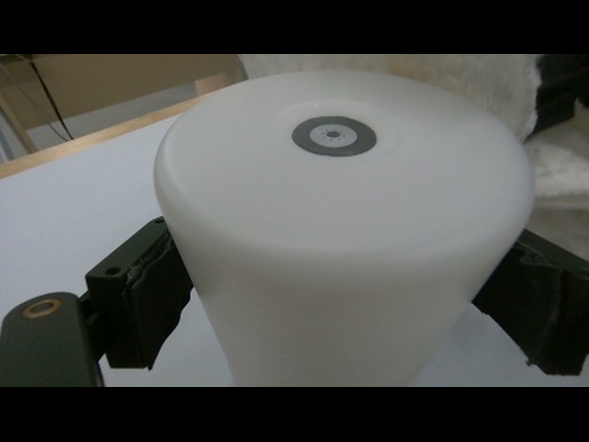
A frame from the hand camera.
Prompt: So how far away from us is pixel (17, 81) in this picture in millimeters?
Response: 1142 mm

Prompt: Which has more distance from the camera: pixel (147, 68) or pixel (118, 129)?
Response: pixel (147, 68)

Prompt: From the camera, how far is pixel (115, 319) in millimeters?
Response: 67 mm

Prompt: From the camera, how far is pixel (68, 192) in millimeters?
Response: 275 mm

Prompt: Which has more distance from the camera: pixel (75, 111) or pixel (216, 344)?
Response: pixel (75, 111)

